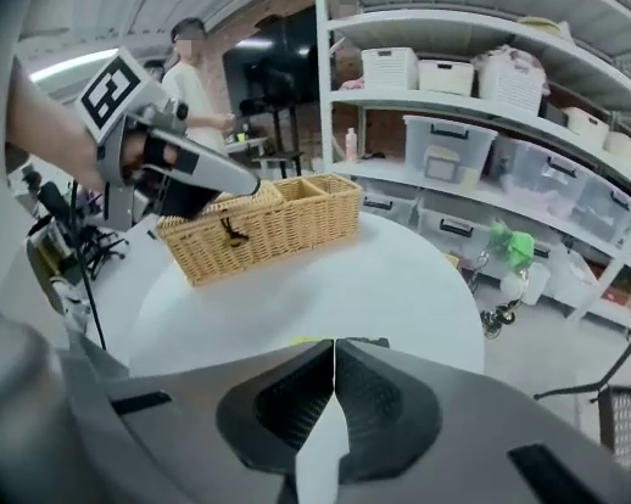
[INFO] the surface at <486, 291> distance from lens (centimeters): 90
[INFO] the surface at <508, 272> observed depth (centimeters): 71
[INFO] true distance the surface at <486, 291> to the surface at <269, 337> (centimeters): 137
